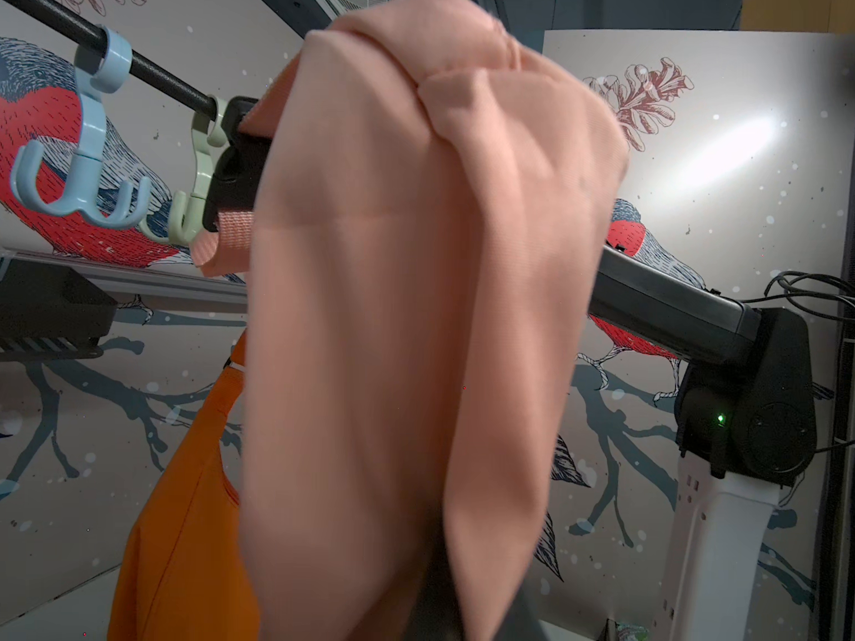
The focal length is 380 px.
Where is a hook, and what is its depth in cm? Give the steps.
Position in the image: (101, 75)
Edge pixels: (74, 212), (116, 33)
Apparent size = sqrt((116 - 74)^2 + (212 - 33)^2) = 184 px
Actual size: about 11.8 cm
Depth = focal length * actual size / apparent size = 380 * 11.8 / 184 = 24.4 cm
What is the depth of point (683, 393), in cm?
35.8
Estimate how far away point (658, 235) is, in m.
0.623
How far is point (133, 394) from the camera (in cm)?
60.3
